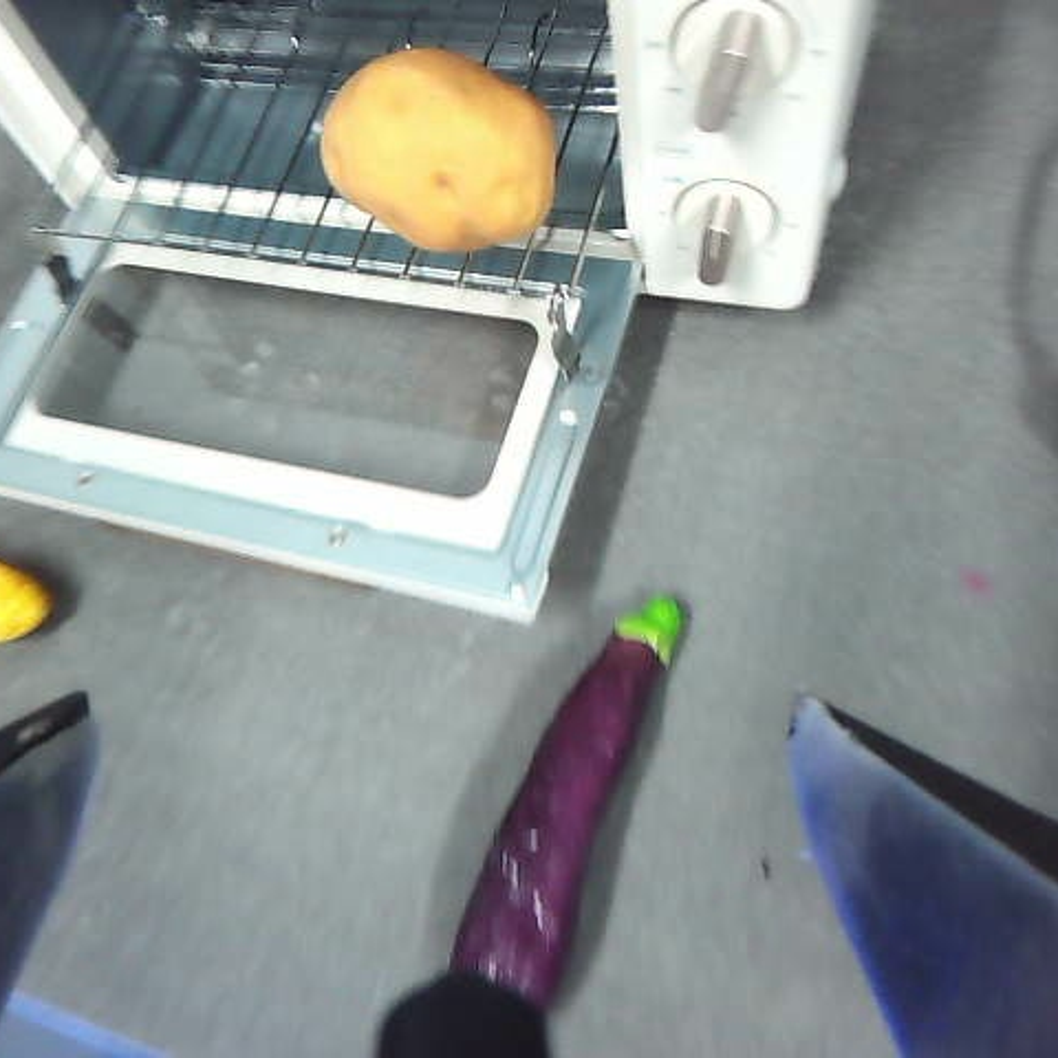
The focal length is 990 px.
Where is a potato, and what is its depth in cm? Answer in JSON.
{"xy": [441, 148], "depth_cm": 32.9}
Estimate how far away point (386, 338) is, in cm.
47.9
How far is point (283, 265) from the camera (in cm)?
46.4
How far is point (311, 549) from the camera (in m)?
0.388
